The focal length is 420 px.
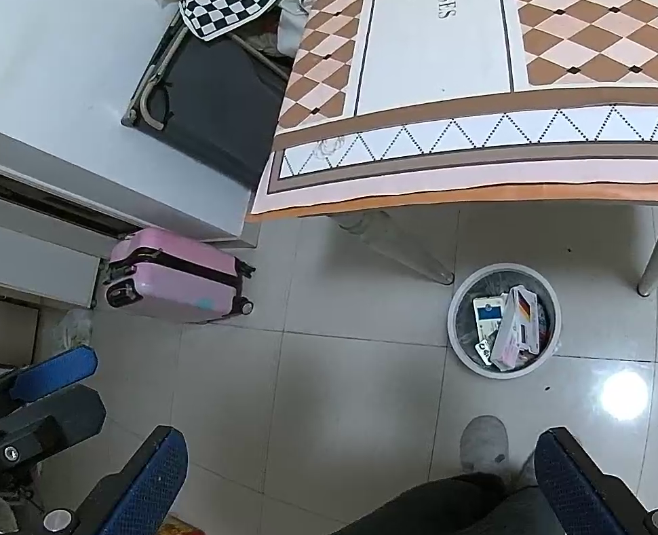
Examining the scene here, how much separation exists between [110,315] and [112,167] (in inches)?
50.74

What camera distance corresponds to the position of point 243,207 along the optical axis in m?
1.538

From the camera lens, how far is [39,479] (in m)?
2.460

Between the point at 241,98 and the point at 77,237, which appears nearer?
the point at 241,98

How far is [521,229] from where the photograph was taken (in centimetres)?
107.3

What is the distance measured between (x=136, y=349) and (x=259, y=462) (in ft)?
3.066

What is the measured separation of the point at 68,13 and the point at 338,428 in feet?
4.944

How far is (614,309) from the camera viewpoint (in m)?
0.881

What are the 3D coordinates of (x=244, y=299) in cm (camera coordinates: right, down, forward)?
(-31.0, 11.2, 151.3)

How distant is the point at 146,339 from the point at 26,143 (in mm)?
1198

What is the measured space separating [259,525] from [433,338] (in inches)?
35.47

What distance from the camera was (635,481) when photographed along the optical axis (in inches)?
28.60

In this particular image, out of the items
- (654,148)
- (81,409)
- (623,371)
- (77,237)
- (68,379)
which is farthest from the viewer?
(77,237)

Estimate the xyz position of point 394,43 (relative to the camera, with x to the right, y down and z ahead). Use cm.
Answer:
(9.2, -34.1, 56.3)

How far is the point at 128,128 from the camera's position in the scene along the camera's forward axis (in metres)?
1.110

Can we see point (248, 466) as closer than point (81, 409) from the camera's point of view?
No

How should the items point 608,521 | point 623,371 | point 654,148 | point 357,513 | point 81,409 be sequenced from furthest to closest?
point 357,513
point 623,371
point 654,148
point 81,409
point 608,521

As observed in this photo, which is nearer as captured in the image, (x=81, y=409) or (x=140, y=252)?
(x=81, y=409)

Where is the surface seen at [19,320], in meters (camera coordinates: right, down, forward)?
(-2.519, 0.343, 2.690)

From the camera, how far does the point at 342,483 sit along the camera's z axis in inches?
44.94

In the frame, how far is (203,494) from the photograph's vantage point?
1425 millimetres

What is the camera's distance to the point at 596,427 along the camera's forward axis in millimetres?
826

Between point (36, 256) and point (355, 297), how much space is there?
6.066 feet
